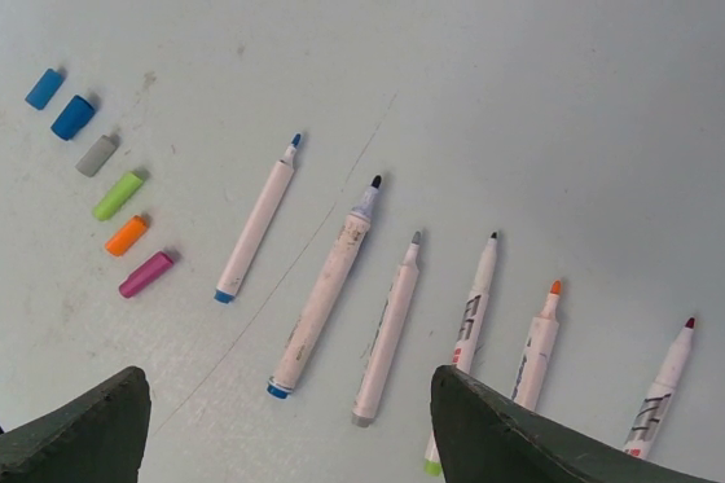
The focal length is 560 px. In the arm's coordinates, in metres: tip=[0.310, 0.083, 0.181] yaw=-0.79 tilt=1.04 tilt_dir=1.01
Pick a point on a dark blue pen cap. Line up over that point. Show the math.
Dark blue pen cap: pixel (40, 96)
Spot straight below the gripper: (404, 374)
Gap right in the image ≈ -0.259 m
Gap up in the image ≈ 0.207 m
Image right, in the arm's axes = (cos(yaw), sin(yaw)) = (cos(-0.79), sin(-0.79)) = (0.704, -0.710)
Image up, in the arm's axes = (-sin(yaw), cos(yaw)) = (0.710, 0.704)
Move = gap right × image right + gap up × image up = -0.259 × (0.704, -0.710) + 0.207 × (0.710, 0.704) = (-0.035, 0.330) m
Target = tip + move = (0.310, 0.083) + (-0.035, 0.330) = (0.275, 0.413) m
Length of the move = √((-0.035)² + 0.330²) = 0.332 m
Already lined up (within 0.02 m)? 0.332 ≥ 0.02, so no
